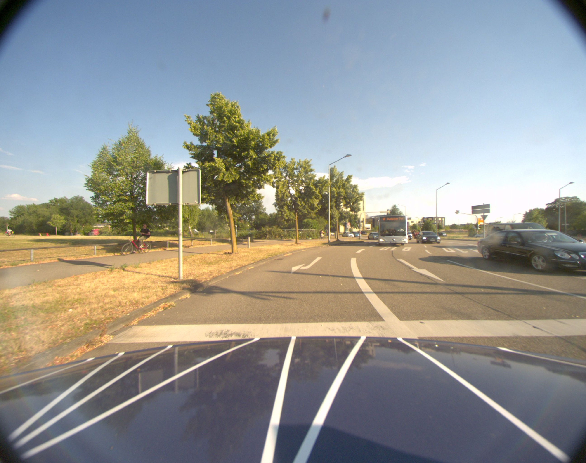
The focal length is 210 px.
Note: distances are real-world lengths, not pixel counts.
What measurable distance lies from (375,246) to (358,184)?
451 inches

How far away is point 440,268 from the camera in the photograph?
8450 mm

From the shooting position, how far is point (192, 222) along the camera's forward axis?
134 feet

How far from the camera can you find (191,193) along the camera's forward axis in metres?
6.37

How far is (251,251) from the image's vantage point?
15.8 m

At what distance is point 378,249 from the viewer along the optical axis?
55.3ft

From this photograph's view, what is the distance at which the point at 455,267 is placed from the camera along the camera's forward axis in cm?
844

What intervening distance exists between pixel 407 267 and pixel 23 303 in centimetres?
1148

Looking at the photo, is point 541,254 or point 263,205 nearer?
point 541,254

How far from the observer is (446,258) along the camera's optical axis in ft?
35.7

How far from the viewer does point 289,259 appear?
12.0 m

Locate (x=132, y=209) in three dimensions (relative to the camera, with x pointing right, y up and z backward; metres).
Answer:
(-11.68, 1.75, -14.90)

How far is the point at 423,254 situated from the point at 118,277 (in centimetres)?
1555

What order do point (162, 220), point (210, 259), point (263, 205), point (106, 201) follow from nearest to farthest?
point (210, 259) < point (106, 201) < point (162, 220) < point (263, 205)

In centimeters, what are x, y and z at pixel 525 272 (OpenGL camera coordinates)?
(834, -137, -740)

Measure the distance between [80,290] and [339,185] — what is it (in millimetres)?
25703

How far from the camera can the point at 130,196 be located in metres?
14.8

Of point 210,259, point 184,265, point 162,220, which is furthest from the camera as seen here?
point 162,220

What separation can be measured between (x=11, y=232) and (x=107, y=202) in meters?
60.6

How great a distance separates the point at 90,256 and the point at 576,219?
410 ft

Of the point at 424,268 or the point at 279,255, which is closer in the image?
the point at 424,268

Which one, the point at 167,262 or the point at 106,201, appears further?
the point at 106,201

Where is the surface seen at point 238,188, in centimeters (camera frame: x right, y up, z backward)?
(-365, 296, -1349)
